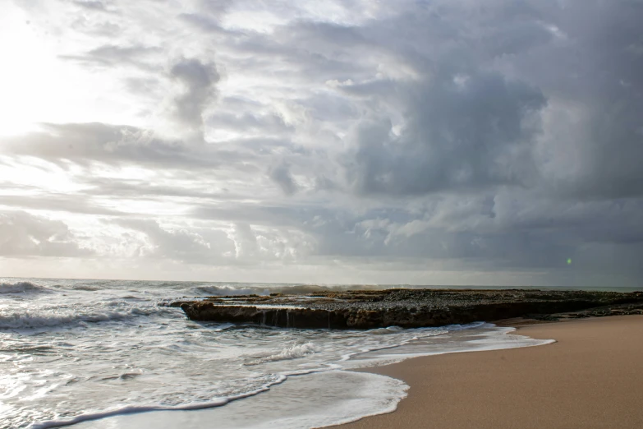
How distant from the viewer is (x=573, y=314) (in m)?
19.9

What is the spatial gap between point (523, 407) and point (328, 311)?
1206 cm

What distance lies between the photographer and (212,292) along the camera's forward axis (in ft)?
169

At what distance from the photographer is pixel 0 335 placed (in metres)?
14.4

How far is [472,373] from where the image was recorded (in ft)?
24.3

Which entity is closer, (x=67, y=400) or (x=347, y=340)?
(x=67, y=400)

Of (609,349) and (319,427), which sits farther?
(609,349)

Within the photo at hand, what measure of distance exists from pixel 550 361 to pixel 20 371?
9.64 m

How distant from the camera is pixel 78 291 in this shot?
47.5 m

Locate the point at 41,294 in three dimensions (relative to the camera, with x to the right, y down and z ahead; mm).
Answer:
(-23250, 6648, 39094)

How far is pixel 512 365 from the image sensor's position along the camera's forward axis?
26.2ft

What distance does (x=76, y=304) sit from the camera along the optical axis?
24547 millimetres

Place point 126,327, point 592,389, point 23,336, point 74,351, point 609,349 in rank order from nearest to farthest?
point 592,389 < point 609,349 < point 74,351 < point 23,336 < point 126,327

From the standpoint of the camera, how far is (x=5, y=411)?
19.2 feet

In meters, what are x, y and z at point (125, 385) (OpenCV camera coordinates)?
(-3.08, 2.68, 7.39)

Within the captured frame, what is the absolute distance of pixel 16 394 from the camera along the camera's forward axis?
688cm

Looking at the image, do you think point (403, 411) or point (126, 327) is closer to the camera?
point (403, 411)

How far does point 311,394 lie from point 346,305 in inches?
606

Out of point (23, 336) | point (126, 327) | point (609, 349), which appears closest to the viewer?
point (609, 349)

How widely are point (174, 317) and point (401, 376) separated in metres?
15.9

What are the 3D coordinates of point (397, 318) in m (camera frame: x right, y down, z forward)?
(2.63, 3.61, 16.38)

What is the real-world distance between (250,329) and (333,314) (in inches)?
118

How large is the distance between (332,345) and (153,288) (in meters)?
59.5
